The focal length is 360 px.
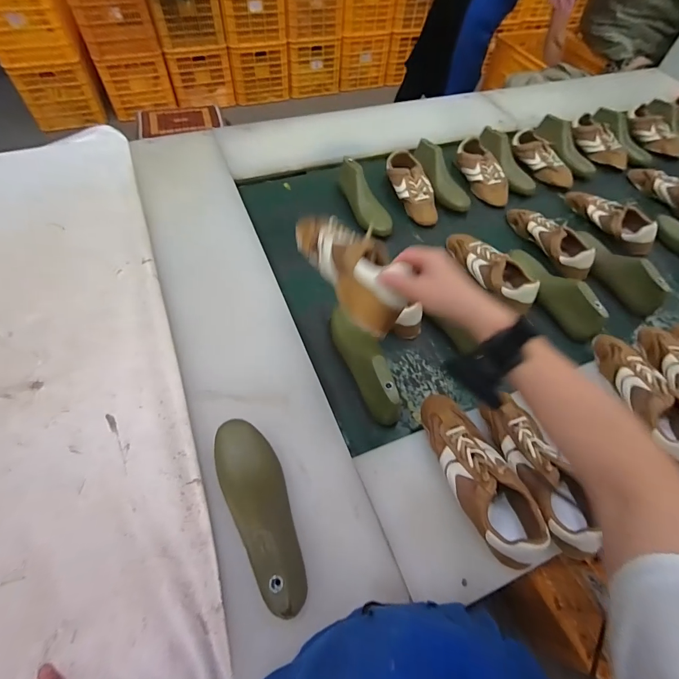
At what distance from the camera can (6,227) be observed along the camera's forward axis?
2.683 feet

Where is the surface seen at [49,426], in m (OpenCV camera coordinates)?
(-0.483, 0.145, 0.601)

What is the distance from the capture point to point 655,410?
615mm

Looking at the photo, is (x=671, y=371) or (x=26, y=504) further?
(x=671, y=371)

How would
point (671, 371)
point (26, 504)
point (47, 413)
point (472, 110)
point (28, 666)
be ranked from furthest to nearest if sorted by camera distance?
point (472, 110) → point (671, 371) → point (47, 413) → point (26, 504) → point (28, 666)

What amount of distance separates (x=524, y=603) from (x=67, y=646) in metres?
0.996

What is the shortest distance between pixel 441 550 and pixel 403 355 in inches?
14.33

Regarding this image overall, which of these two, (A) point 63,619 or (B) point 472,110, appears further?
(B) point 472,110

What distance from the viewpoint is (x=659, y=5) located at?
1596 mm

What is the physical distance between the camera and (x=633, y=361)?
680mm

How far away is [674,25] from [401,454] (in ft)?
7.682

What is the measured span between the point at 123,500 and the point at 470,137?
1.271 m

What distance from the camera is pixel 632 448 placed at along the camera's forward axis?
261 mm

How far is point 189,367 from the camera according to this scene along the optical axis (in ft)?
2.151

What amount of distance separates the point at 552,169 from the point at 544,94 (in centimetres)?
41.3

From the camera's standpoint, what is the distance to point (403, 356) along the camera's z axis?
2.520 ft

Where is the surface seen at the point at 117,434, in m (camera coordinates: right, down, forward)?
(-0.366, 0.157, 0.596)

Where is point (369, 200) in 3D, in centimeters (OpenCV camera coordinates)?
(8.0, -37.0, 95.9)

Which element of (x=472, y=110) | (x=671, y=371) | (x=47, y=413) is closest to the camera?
(x=47, y=413)

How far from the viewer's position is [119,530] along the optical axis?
0.518 metres

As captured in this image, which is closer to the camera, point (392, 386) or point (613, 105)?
point (392, 386)

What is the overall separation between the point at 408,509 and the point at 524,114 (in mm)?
1391

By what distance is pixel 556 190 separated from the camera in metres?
1.132
